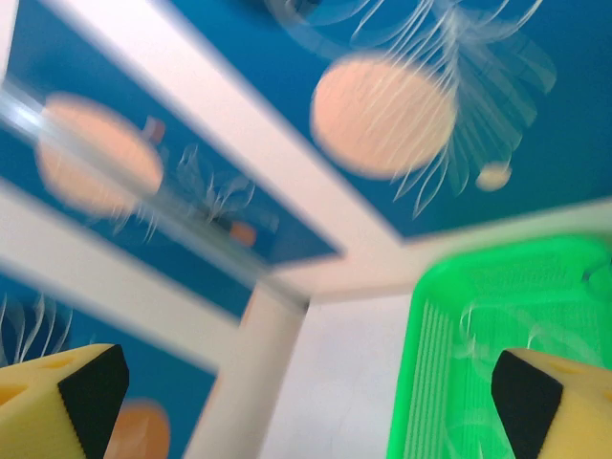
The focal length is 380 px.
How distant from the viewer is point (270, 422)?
790mm

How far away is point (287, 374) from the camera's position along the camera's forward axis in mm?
841

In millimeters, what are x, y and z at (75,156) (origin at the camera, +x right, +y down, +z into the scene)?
(-427, -137, 695)

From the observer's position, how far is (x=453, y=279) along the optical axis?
59.6cm

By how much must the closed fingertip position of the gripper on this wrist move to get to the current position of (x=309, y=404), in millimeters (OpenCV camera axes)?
(9, 315, 649)

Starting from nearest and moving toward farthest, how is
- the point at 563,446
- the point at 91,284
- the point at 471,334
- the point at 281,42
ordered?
the point at 563,446 < the point at 281,42 < the point at 471,334 < the point at 91,284

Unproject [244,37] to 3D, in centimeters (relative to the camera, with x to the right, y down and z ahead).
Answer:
(-6.7, -21.4, 41.6)

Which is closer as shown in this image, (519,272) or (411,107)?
(411,107)

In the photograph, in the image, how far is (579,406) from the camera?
0.066 meters

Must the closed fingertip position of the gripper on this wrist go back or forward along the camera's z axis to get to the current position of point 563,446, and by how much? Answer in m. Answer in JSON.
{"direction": "back", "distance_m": 0.023}

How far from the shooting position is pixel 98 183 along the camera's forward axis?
721 millimetres

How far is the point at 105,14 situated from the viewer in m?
0.447

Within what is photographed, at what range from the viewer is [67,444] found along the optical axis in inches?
2.91

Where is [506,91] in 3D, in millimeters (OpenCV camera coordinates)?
(202, -138, 372)

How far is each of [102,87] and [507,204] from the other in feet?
1.960

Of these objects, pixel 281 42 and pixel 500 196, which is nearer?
pixel 281 42

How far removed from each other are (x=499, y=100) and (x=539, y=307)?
318 millimetres

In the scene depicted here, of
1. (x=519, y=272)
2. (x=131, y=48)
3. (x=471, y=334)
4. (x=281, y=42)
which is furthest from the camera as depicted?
(x=471, y=334)

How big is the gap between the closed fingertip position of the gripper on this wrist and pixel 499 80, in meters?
0.377

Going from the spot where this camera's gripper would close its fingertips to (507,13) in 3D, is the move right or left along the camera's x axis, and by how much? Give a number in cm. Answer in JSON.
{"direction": "right", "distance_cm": 17.2}

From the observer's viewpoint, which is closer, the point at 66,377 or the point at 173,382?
the point at 66,377

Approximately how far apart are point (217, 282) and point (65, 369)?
31.19 inches

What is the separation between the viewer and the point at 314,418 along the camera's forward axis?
714 mm

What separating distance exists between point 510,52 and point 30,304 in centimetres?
75.0

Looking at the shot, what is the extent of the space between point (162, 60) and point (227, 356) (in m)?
0.608

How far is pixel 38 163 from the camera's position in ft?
2.161

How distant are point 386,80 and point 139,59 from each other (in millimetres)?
323
